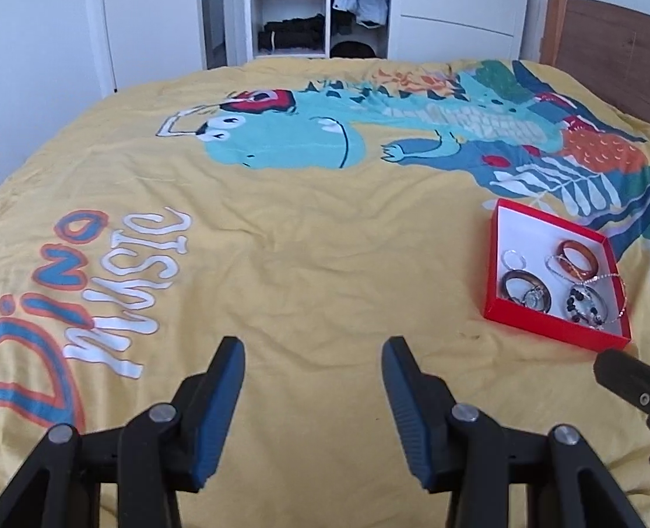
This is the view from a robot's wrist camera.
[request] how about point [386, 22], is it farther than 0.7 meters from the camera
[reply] yes
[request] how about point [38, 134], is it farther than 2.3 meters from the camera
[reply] no
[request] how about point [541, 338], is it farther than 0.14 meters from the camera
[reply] yes
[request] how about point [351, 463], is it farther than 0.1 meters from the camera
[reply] yes
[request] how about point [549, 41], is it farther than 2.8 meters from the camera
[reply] no
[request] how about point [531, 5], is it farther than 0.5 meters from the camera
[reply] yes
